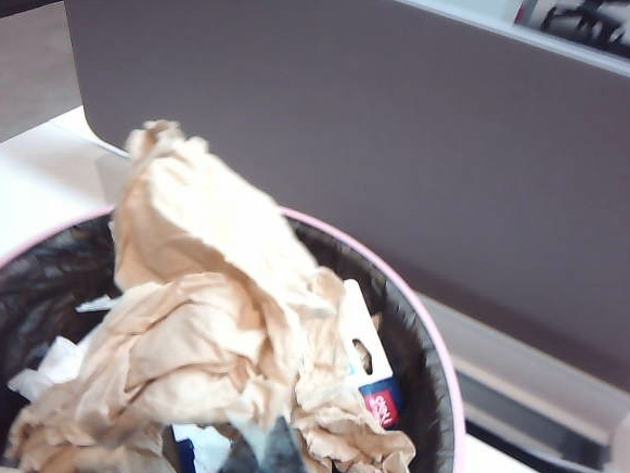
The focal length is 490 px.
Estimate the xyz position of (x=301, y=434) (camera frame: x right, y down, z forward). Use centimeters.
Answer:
(-0.5, 7.9, 19.8)

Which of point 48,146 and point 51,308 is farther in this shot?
point 48,146

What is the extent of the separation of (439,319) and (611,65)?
32.0 centimetres

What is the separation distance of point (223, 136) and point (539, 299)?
1.335 feet

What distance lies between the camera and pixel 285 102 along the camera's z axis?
535 mm

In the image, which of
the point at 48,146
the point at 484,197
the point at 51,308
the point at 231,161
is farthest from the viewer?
the point at 48,146

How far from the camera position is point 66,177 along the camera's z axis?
71.7cm

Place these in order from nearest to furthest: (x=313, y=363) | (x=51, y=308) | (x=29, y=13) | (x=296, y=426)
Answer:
(x=296, y=426) < (x=313, y=363) < (x=51, y=308) < (x=29, y=13)

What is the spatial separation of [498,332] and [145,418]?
543 millimetres

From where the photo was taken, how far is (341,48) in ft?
1.54

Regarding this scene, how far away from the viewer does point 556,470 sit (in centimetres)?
48.7

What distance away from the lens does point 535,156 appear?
43.7cm

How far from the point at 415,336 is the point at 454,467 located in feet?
0.22

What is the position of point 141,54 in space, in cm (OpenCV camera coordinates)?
(-21.2, -22.2, 60.2)

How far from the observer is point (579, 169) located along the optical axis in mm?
426

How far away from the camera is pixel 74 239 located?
0.906 ft

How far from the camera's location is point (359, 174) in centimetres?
54.1

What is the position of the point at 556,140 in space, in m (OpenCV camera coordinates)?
(0.205, -0.081, 0.421)

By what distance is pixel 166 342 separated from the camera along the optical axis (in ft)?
0.32

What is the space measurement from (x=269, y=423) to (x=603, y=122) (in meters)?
0.41

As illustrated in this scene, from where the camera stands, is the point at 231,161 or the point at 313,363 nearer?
the point at 313,363

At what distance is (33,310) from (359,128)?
35.0 centimetres

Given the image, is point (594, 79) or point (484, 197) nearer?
point (594, 79)
